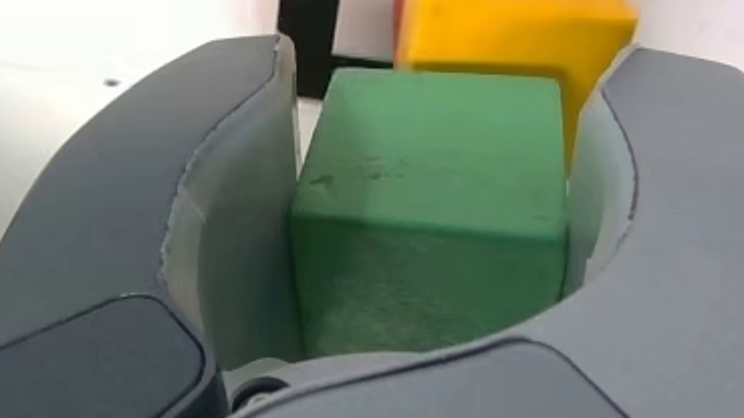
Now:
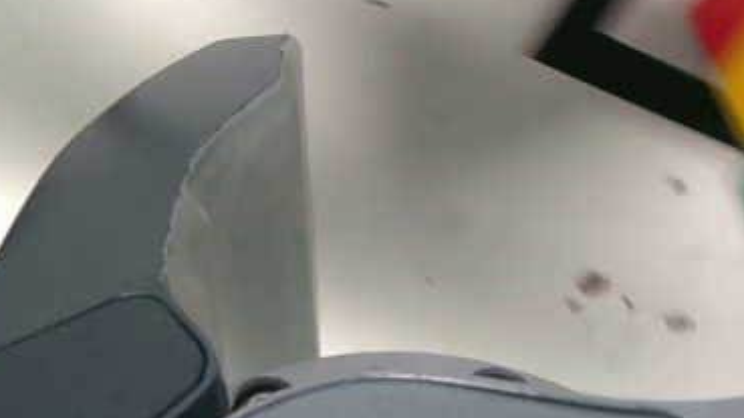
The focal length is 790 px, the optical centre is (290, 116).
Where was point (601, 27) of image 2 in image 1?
[328, 46]
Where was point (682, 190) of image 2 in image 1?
hidden
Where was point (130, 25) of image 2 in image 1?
out of view
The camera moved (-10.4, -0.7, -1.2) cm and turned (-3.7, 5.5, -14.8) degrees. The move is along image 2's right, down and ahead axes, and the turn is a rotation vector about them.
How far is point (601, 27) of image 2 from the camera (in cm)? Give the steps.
In image 1: (328, 46)
Lens distortion: small
Corrected for the turn = (328, 46) rotated by (3.7, -5.5, 14.8) degrees = (276, -3)
Shift in x = 276 − 601 = -325 px
Pixels from centre = 276 − 290 = -14 px
Depth = (focal length × move right − pixels from centre × move ahead) / shift = (790 × (-10.4) − (-14) × (-1.2)) / (-325) = (-8216 − 16.8) / (-325) = -8232.8 / (-325) = 25.3 cm
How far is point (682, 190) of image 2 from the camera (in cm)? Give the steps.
In image 1: hidden, so can't triangulate
Depth ≈ 28.1 cm
